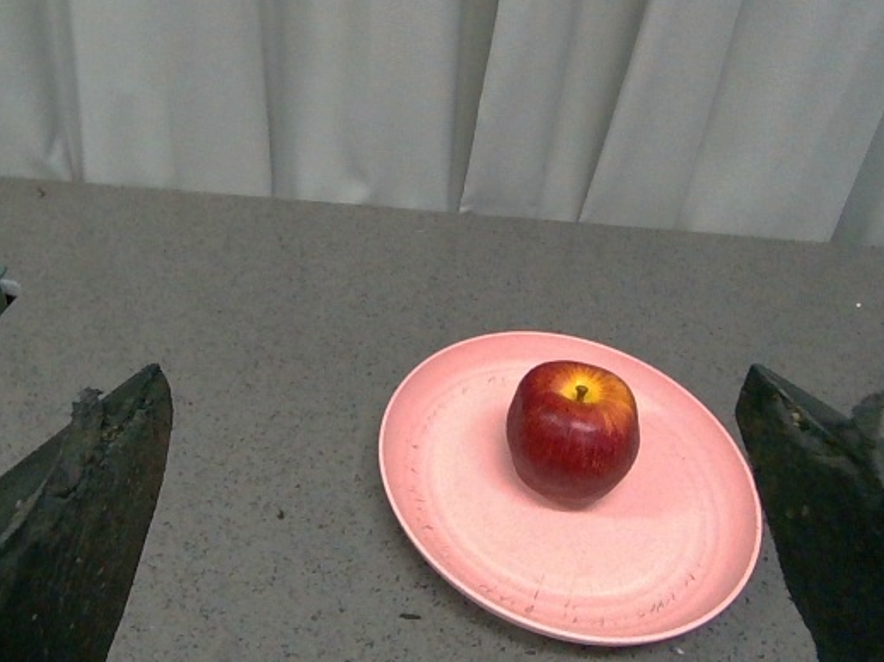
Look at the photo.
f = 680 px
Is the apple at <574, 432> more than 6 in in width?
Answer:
Nope.
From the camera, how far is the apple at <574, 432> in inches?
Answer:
14.7 in.
